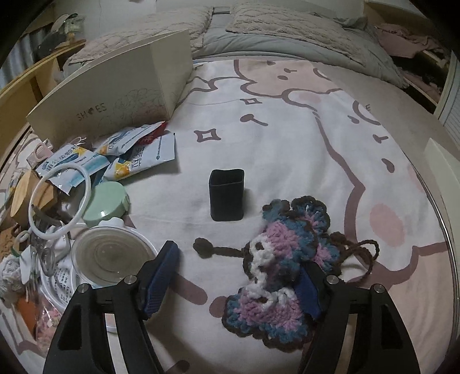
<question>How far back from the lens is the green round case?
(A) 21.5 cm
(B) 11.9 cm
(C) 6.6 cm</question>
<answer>B</answer>
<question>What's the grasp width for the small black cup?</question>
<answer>2.2 cm.</answer>
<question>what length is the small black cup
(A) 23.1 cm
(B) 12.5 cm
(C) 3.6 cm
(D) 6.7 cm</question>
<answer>C</answer>
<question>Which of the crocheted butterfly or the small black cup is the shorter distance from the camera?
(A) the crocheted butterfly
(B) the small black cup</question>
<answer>A</answer>
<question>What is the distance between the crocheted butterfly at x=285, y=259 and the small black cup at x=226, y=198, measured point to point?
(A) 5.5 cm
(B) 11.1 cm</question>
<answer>A</answer>
